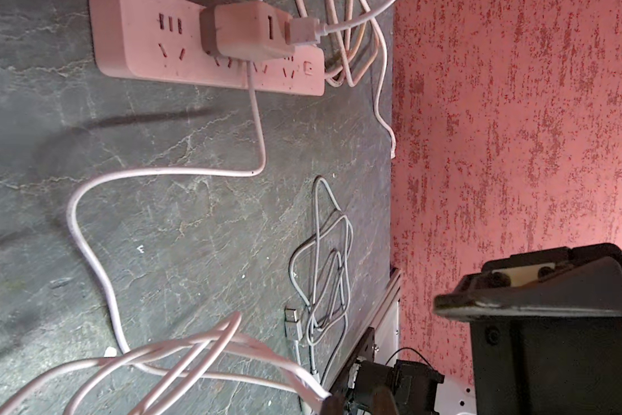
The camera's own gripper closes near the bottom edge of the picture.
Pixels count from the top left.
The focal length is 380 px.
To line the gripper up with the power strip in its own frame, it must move 71 mm up.
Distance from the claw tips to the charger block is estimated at 202 mm.
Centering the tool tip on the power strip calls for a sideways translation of 111 mm left.
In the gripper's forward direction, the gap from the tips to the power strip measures 155 mm.
